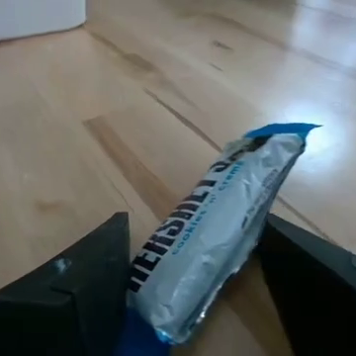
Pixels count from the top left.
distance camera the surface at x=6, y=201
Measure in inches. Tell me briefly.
I'd say 4.1 in.
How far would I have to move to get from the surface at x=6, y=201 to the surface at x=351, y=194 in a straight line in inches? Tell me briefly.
Roughly 4.7 in in a straight line.
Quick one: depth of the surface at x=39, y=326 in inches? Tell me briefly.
About 1.7 in.
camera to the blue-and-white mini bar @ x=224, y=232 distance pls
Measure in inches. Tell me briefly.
3.3 in or so.
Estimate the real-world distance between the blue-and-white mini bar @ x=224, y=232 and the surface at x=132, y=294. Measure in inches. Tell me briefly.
~1.1 in
